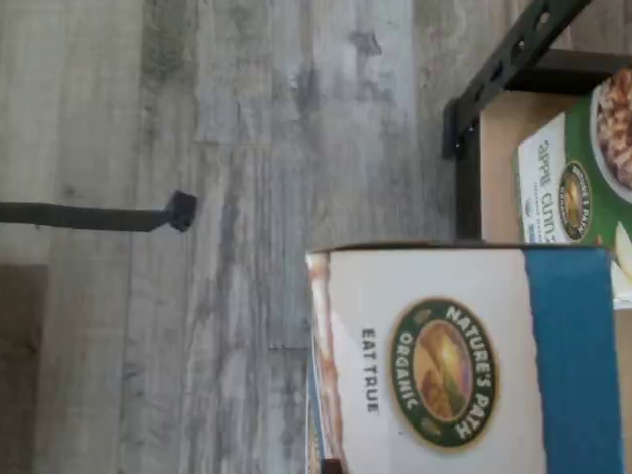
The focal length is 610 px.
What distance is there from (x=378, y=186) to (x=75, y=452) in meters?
0.33

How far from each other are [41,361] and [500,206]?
38.2cm

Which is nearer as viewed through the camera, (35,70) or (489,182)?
(489,182)

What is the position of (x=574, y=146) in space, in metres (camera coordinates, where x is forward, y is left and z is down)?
(0.377, -0.159, -0.056)

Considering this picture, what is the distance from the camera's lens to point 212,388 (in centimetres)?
49.9

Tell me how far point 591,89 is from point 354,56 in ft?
0.68

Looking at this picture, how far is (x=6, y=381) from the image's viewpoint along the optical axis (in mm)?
490

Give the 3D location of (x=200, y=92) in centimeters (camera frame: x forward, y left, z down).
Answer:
(54.9, 10.3, -12.9)

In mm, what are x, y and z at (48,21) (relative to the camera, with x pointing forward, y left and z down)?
(552, 238, -191)

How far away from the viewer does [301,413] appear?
499 mm

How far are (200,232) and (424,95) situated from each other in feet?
0.78

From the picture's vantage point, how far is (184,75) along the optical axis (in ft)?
1.81

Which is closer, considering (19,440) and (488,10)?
(19,440)

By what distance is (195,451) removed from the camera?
48.9cm

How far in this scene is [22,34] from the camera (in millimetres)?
549

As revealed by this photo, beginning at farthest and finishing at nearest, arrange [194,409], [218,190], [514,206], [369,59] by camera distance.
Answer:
[369,59], [218,190], [194,409], [514,206]

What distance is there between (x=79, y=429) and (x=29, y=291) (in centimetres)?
11.9

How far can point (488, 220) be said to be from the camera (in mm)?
462

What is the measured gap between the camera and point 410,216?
54.0 cm

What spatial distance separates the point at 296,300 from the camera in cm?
51.7

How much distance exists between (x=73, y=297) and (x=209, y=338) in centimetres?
11.7

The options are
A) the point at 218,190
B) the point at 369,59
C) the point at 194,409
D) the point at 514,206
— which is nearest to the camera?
the point at 514,206

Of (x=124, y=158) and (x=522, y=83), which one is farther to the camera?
(x=124, y=158)
